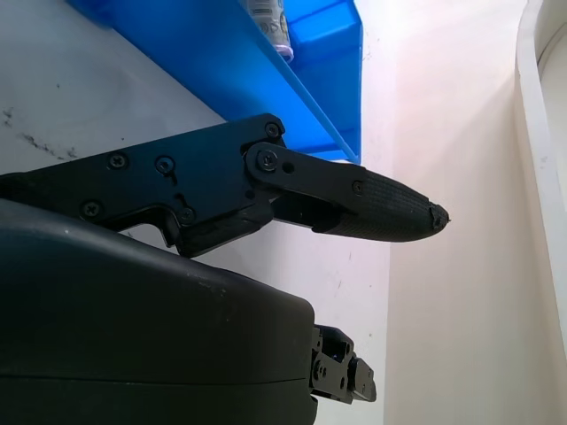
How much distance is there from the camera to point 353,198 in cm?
9.1

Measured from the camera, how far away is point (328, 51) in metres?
0.316

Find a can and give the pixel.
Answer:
(272, 18)

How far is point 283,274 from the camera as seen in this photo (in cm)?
29.2

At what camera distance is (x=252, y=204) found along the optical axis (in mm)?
81

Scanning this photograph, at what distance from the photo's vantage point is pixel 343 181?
0.296 feet

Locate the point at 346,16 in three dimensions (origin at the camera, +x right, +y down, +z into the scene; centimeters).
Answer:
(4.9, -17.2, 30.2)

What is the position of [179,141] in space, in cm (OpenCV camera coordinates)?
(-2.5, -1.6, 7.7)

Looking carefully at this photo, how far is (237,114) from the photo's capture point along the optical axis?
0.230m

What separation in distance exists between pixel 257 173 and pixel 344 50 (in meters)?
0.271

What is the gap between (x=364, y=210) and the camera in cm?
9.2

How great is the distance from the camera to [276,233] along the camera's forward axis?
28.7 cm

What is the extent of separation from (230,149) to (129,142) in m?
0.119
